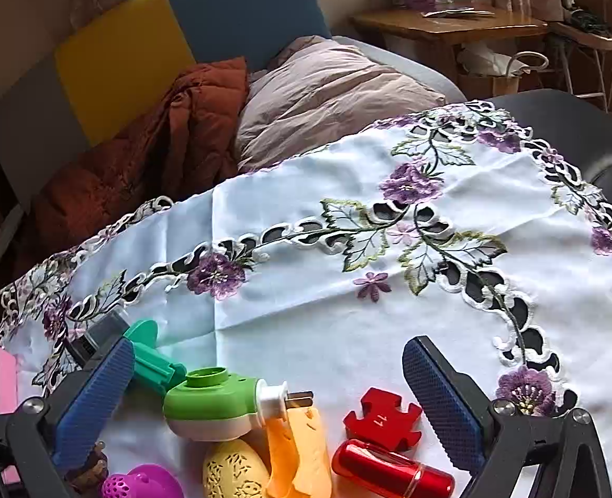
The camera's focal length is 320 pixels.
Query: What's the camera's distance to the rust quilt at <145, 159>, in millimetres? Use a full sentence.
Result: The depth of the rust quilt at <145, 159> is 564 mm.
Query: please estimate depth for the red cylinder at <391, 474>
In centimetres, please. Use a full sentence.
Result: The distance between the lens and the red cylinder at <391, 474> is 13.8 cm.
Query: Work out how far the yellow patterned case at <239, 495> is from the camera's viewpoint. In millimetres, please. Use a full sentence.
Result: From the lens, the yellow patterned case at <239, 495> is about 140 mm away.
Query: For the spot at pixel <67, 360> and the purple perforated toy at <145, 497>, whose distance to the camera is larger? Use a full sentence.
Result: Comparing the spot at pixel <67, 360> with the purple perforated toy at <145, 497>, the object at greater depth is the spot at pixel <67, 360>.
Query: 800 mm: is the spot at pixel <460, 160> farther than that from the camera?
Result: Nope
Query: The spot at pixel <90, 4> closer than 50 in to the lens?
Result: Yep
